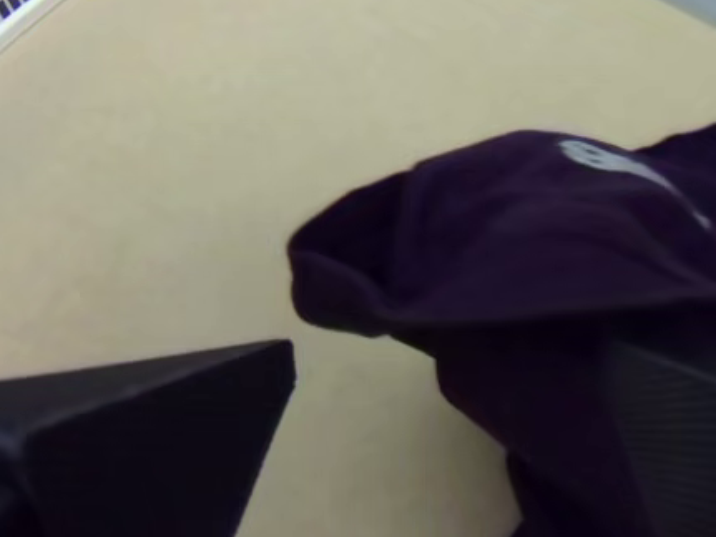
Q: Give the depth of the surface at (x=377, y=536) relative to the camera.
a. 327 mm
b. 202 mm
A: b. 202 mm
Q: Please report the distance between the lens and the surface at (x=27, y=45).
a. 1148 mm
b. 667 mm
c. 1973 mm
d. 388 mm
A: d. 388 mm
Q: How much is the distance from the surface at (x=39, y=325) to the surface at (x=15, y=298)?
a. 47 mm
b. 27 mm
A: b. 27 mm
